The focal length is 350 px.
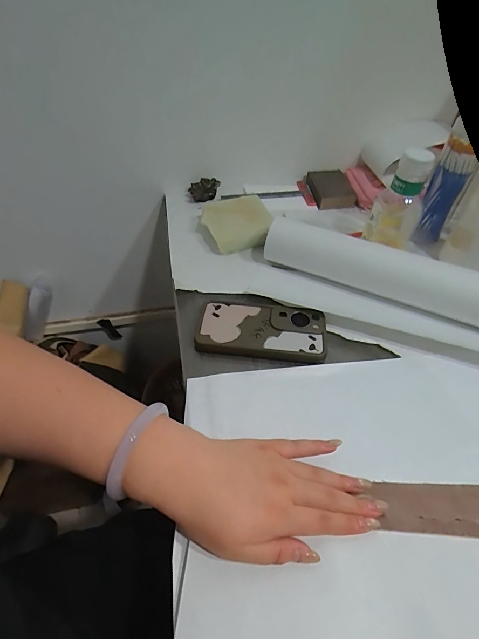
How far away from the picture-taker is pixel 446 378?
0.420 meters

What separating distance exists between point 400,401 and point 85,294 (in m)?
0.745

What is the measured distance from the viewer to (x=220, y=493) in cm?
28.0

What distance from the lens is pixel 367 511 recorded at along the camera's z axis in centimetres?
31.4

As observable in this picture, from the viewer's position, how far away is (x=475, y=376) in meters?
0.422

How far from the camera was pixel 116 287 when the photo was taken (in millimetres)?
853

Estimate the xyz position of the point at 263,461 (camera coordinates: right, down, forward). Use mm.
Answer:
(21, 125, 310)

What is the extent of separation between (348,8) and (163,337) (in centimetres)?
73.6

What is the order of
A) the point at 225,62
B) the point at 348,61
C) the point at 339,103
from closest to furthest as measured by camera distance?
the point at 225,62
the point at 348,61
the point at 339,103

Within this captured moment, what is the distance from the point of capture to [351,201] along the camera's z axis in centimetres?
65.1

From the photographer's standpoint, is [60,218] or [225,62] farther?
[60,218]

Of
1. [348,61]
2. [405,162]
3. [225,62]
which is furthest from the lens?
[348,61]

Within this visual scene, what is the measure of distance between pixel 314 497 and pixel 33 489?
78.0cm

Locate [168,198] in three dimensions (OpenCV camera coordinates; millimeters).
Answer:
(-138, -234, 683)

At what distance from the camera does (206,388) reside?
40.1 centimetres

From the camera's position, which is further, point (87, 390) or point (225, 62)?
point (225, 62)

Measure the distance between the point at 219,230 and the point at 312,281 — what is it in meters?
0.165

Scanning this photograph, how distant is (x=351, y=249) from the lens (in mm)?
489

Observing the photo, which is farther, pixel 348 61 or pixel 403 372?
pixel 348 61

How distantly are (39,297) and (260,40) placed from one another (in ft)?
2.141

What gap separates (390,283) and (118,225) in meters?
0.522

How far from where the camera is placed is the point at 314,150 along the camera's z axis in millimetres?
656

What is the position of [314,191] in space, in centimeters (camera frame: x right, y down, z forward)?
(14.0, -24.1, 66.1)
